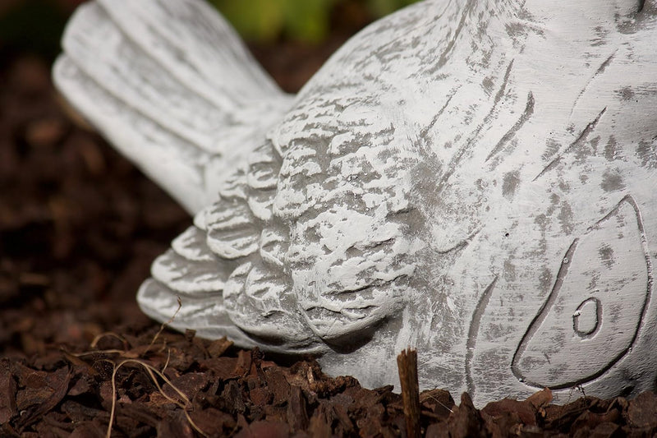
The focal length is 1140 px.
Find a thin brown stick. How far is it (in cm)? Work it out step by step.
Pixel: (165, 325)
Edges: (146, 351), (181, 299)
Size in pixels = √((181 - 146)² + (351 - 299)²) = 63 px
Real size ≈ 2.2 cm
Distance from the camera = focal length × real size / size in pixels = 1140 × 2.2 / 63 = 39.8 cm
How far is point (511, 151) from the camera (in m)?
0.34
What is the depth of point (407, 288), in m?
0.35
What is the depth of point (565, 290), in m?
0.34
